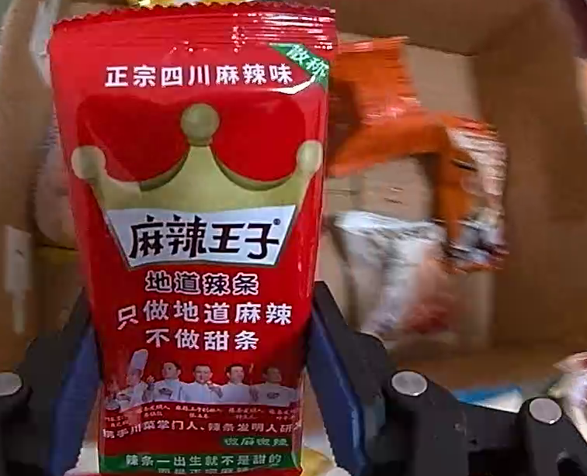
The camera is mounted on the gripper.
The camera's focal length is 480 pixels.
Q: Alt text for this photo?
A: A gripper holds a red snack packet with a gold crown and Chinese text above a box of other packets.
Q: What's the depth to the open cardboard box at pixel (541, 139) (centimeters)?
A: Roughly 30.7 cm from the viewpoint.
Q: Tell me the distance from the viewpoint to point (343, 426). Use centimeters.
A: 8.1 cm from the camera.
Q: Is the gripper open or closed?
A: Closed around a packet
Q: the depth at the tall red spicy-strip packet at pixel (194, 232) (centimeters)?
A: 9.1 cm from the camera.
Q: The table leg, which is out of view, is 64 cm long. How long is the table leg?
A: 64 cm
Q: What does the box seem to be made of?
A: The box seems to be made of brown cardboard.
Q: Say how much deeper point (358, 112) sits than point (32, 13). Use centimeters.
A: 10.6 cm farther.
